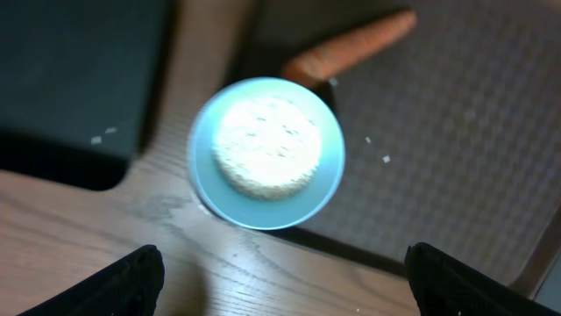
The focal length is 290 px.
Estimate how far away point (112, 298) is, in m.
0.07
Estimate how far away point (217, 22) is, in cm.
24.4
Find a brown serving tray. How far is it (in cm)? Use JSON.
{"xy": [447, 105], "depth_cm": 28.1}
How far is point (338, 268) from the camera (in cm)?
30.5
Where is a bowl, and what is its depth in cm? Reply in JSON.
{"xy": [258, 214], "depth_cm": 24.7}
